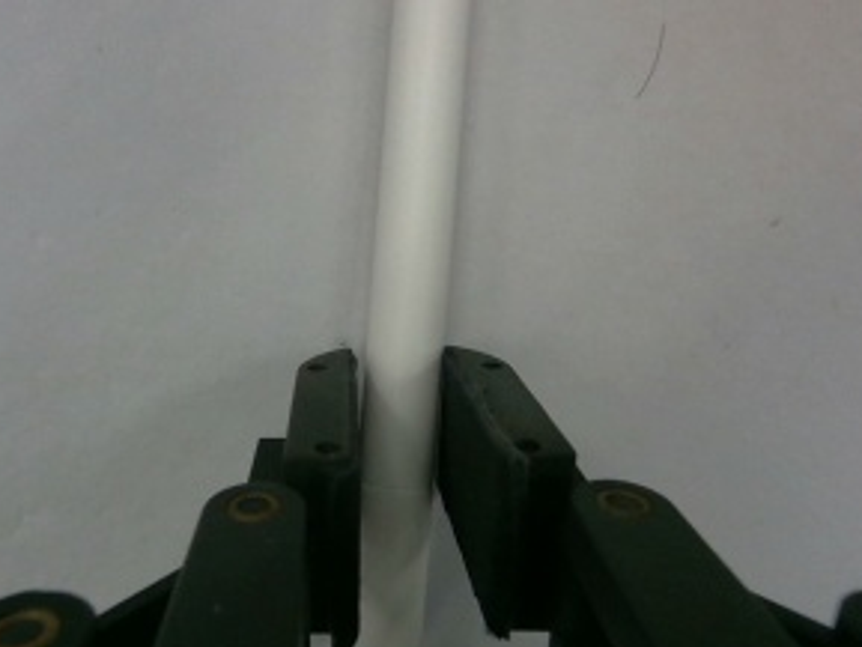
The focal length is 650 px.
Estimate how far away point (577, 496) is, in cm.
6.6
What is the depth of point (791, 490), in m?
0.110
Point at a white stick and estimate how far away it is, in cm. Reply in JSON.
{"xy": [392, 347], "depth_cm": 9.2}
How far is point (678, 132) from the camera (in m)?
0.114
